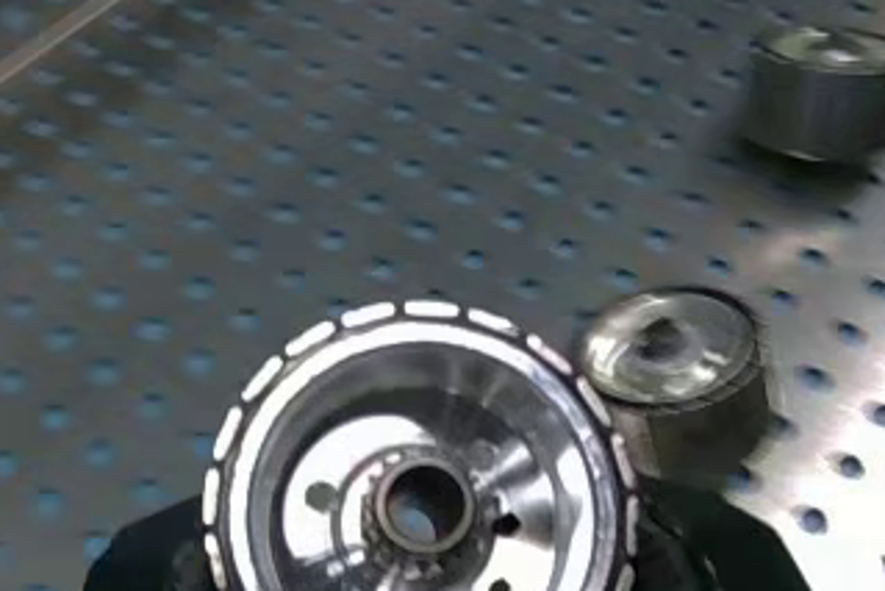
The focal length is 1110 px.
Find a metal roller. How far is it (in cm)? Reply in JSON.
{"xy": [420, 506], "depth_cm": 9.9}
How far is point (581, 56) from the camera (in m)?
0.305
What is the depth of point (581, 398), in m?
0.096
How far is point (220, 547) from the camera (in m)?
0.093
